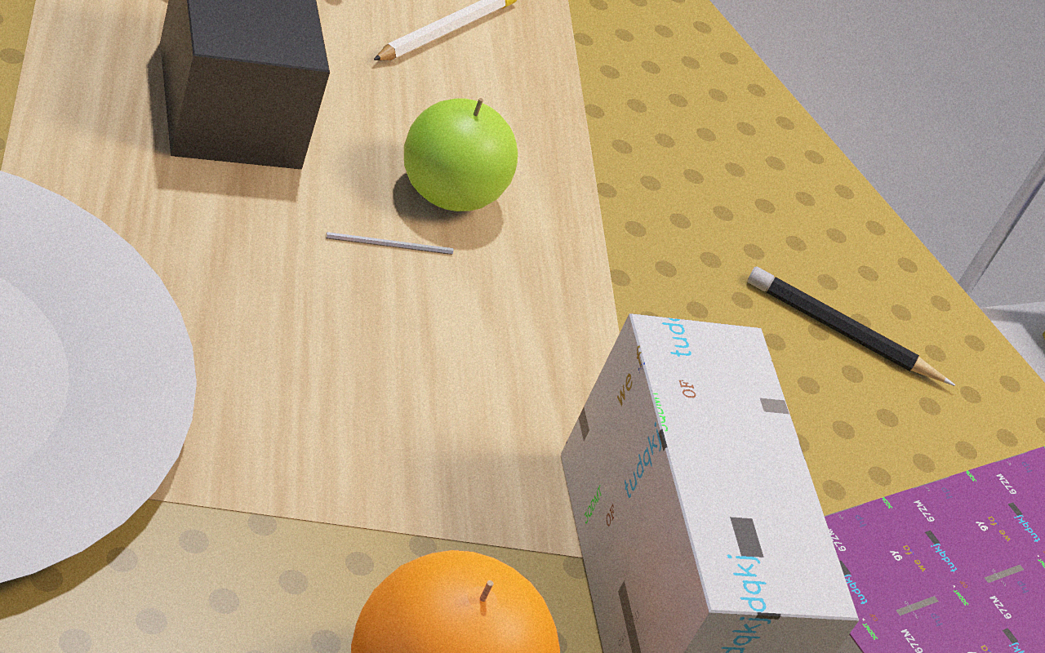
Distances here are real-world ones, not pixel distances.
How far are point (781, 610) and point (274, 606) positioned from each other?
0.683ft

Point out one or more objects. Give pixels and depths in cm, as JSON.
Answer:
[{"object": "box", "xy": [700, 500], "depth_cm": 71.5}]

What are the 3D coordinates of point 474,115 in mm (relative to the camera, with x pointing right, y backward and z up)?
(-25, -919, 108)

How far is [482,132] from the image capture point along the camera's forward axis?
2.999 feet

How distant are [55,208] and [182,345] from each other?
100mm

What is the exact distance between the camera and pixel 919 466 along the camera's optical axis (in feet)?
3.017

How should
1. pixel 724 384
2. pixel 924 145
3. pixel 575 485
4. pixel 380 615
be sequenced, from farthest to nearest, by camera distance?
pixel 924 145, pixel 575 485, pixel 724 384, pixel 380 615

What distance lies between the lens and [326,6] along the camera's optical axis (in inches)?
41.08

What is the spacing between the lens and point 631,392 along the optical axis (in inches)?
30.35

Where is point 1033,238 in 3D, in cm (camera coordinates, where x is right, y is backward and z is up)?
(74.6, -260.6, 12.8)

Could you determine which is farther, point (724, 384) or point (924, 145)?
point (924, 145)

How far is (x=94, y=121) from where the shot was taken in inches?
35.90

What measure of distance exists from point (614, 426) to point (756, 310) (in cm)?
20.9

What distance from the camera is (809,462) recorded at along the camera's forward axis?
0.897 metres

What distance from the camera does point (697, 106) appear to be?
108.9 cm

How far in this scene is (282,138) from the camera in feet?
3.004

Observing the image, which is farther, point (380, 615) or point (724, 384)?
point (724, 384)

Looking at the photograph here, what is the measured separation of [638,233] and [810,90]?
1.786 m
